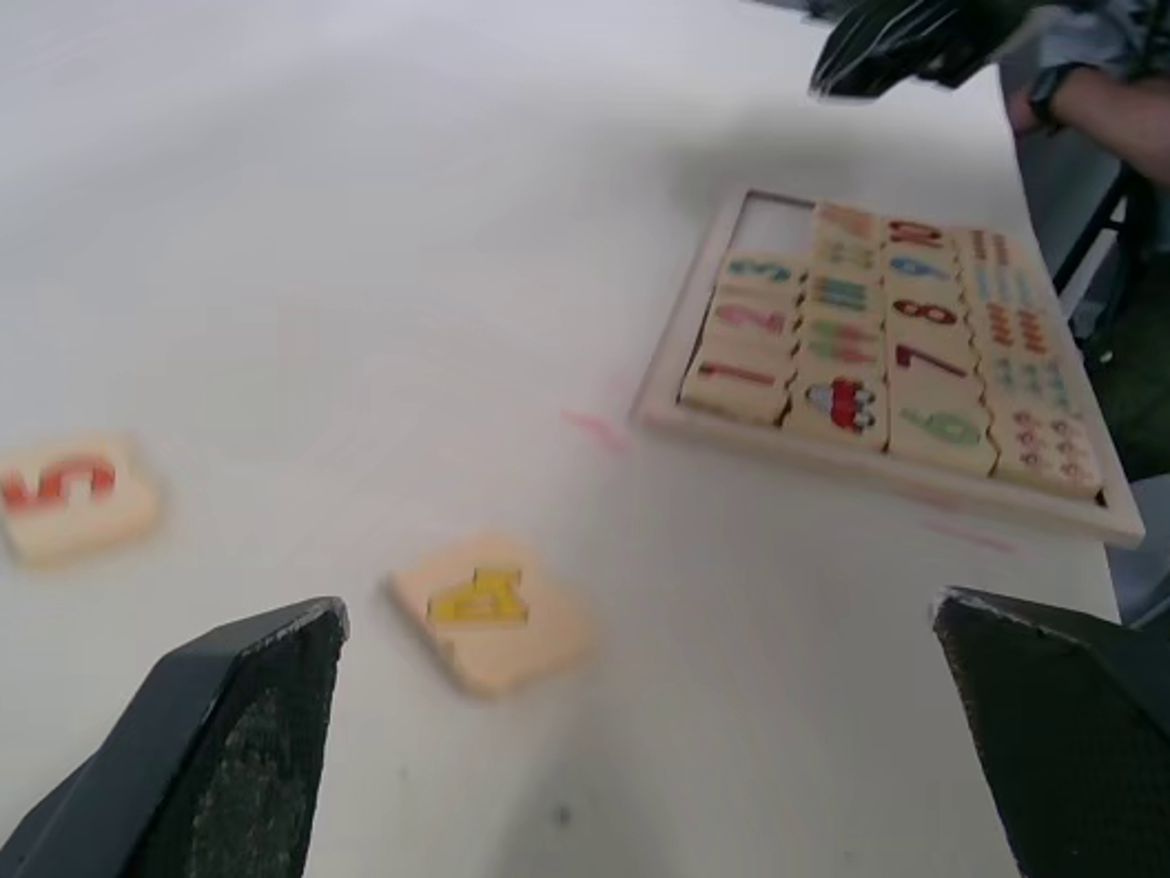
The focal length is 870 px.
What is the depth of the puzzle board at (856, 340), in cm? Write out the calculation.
Actual size: about 12.7 cm
Opposite edges: (681, 296), (1093, 400)
Apparent size = sqrt((1093 - 681)^2 + (400 - 296)^2) = 425 px
Depth = focal length * actual size / apparent size = 870 * 12.7 / 425 = 26.0 cm
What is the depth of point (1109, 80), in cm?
103.5
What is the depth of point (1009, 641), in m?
0.087
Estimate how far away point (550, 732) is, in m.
0.153
